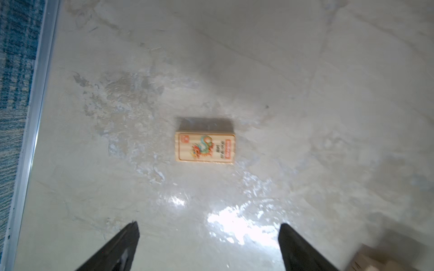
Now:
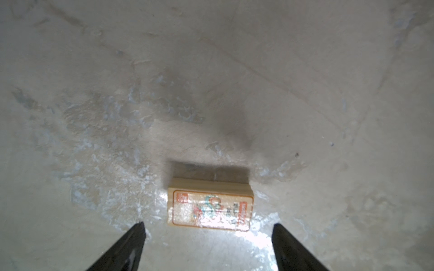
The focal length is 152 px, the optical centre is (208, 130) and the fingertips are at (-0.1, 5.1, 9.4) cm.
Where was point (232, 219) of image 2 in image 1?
[221, 154]
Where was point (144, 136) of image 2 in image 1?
[158, 100]
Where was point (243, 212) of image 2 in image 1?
[228, 148]
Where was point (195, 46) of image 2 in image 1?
[190, 35]
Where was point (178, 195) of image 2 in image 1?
[182, 137]
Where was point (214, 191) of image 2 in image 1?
[207, 133]
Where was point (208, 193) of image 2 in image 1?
[203, 134]
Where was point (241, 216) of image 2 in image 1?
[227, 151]
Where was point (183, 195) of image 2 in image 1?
[186, 137]
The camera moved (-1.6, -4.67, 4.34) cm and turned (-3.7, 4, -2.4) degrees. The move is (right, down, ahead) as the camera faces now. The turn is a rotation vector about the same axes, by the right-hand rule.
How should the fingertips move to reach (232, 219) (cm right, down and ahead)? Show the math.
Same point in image 1: (221, 154)
Lens distortion: small
Corrected for the turn = (221, 154) rotated by (3.7, -4, 2.4) degrees = (209, 144)
Disparity in y = 144 - 219 = -75 px
Pixels from centre = 144 - 130 = 14 px
Depth = (focal length · move down - pixels from centre · move ahead) / disparity = (152 · (-4.67) - 14 · 4.34) / (-75) = (-709.84 - 60.76) / (-75) = -770.6 / (-75) = 10.3 cm
Right of the camera ≈ 1.7 cm
Down from the camera ≈ 5.6 cm
Offset = (right, down, depth) - fingertips = (1.7, 5.6, 10.3) - (-0.1, 5.1, 9.4) = (1.8, 0.5, 0.9) cm
If I closed now, would that point be between the fingertips? maybe
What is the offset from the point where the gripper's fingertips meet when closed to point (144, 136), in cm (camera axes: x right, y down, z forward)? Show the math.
Same point in image 1: (158, 100)
Lens distortion: small
Corrected for the turn = (158, 100) rotated by (3.7, -4, 2.4) degrees = (147, 86)
Disparity in y = 86 - 136 = -50 px
Pixels from centre = 86 - 130 = -44 px
Depth = (focal length · move down - pixels from centre · move ahead) / disparity = (152 · (-4.67) - (-44) · 4.34) / (-50) = (-709.84 - (-190.96)) / (-50) = -518.88 / (-50) = 10.4 cm
Right of the camera = (x - centre x) · depth / focal length = (144 - 208) · 10.4 / 152 = -4.4 cm
Down from the camera = (y - centre y) · depth / focal length = (136 - 130) · 10.4 / 152 = 0.4 cm
Offset = (right, down, depth) - fingertips = (-4.4, 0.4, 10.4) - (-0.1, 5.1, 9.4) = (-4.3, -4.7, 1.0) cm
If I closed now, would that point be between the fingertips? no
